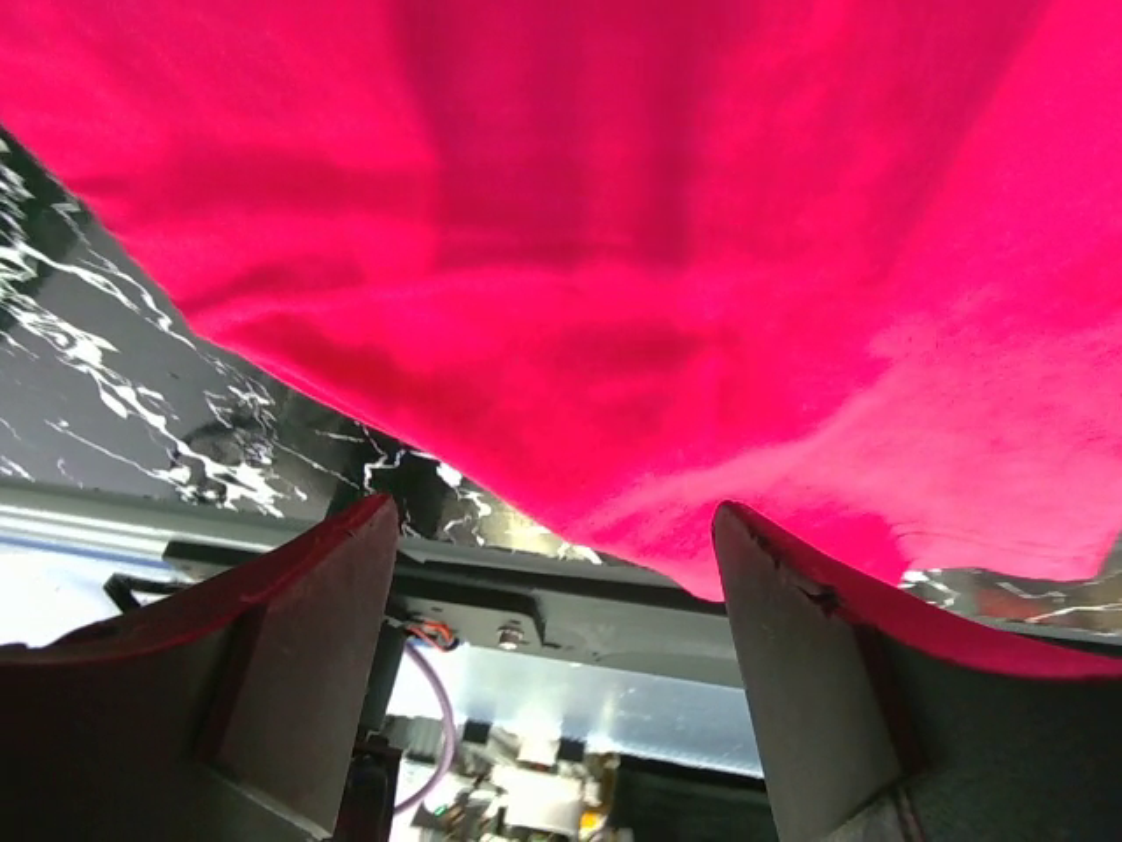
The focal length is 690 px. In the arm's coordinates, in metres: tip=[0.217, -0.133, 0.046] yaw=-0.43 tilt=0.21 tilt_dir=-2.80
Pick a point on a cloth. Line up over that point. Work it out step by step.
Cloth: pixel (653, 264)
Where the gripper would land: (577, 392)
Error right in the image ≈ 0.013 m
Error up in the image ≈ 0.044 m
Image right, in the arm's axes = (cos(yaw), sin(yaw)) = (cos(-0.43), sin(-0.43)) = (0.909, -0.417)
Image up, in the arm's axes = (-sin(yaw), cos(yaw)) = (0.417, 0.909)
Move = error right * image right + error up * image up = 0.013 * (0.909, -0.417) + 0.044 * (0.417, 0.909) = (0.030, 0.035) m
New position = tip + move = (0.217, -0.133) + (0.030, 0.035) = (0.247, -0.098) m
Length of the move = sqrt(0.030^2 + 0.035^2) = 0.046 m
Already lined up (within 0.02 m)? 0.046 >= 0.02, so no
